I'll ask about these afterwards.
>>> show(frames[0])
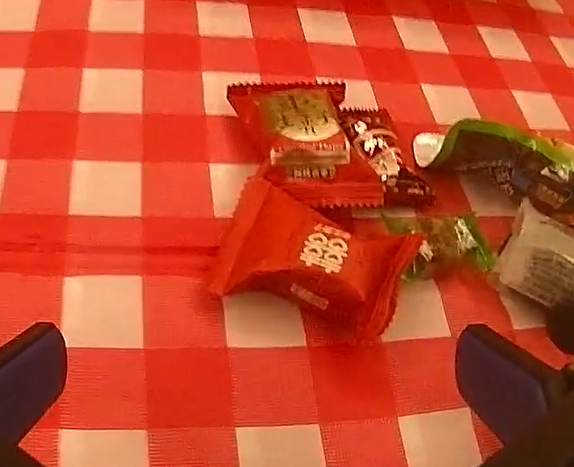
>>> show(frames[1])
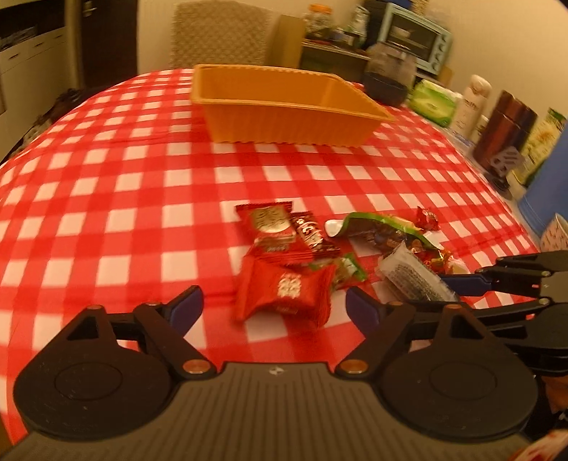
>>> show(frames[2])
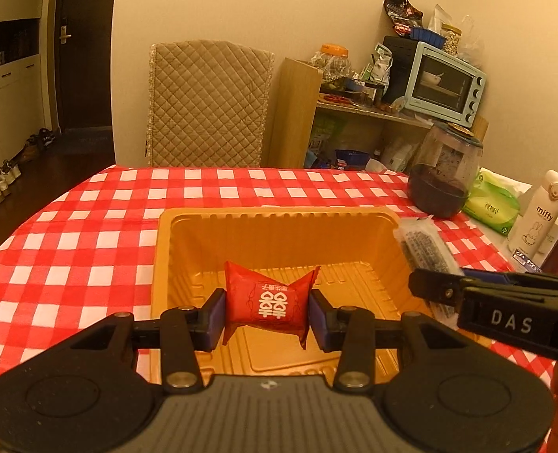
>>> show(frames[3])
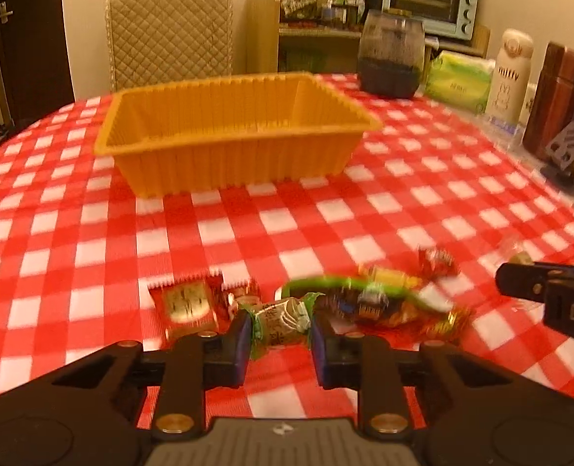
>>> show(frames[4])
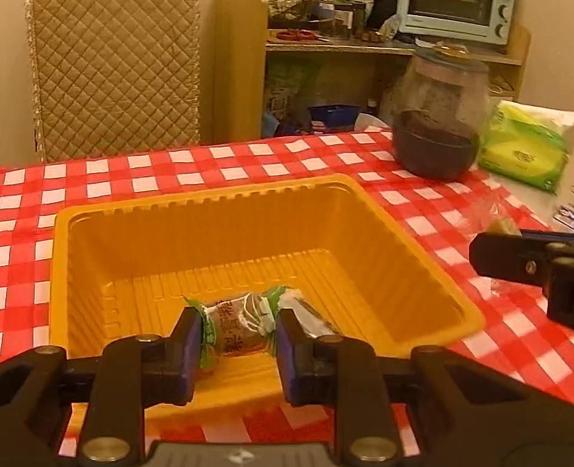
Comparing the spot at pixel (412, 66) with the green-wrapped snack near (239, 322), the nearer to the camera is the green-wrapped snack near (239, 322).
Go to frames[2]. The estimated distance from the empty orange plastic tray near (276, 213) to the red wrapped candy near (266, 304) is 17.7 cm.
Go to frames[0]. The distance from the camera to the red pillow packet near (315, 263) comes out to 21.6 cm.
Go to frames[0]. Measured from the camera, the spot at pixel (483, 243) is 25.1 cm away.
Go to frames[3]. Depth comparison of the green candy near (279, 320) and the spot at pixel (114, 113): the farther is the spot at pixel (114, 113).
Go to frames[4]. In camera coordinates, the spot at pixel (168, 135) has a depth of 115.0 cm.
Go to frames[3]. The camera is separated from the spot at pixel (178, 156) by 30.8 cm.
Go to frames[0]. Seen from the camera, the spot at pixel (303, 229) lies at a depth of 22.5 cm.
